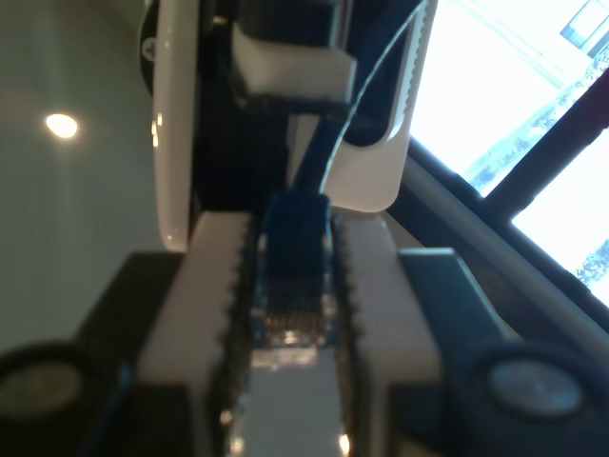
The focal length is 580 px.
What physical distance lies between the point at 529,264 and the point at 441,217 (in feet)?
1.226

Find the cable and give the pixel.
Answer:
(293, 276)

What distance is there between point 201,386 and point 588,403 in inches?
1.80

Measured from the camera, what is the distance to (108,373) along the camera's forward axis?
2.77 inches

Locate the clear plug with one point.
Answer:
(290, 333)

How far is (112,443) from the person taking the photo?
6.7cm

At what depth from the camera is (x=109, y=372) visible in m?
0.070

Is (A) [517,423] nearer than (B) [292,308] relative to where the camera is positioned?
Yes

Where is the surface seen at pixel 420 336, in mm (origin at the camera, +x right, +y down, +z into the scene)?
(17, 15, 83)

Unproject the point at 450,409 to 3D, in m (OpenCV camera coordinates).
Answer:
(0.018, 0.021, 0.069)

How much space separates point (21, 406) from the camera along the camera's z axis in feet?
0.224

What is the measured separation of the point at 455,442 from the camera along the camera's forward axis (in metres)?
0.067

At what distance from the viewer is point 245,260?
10.4 cm

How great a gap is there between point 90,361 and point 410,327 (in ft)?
0.144

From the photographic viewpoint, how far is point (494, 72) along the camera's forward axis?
2228mm

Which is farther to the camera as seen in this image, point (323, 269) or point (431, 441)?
point (323, 269)

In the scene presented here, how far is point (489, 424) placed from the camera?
6.4cm
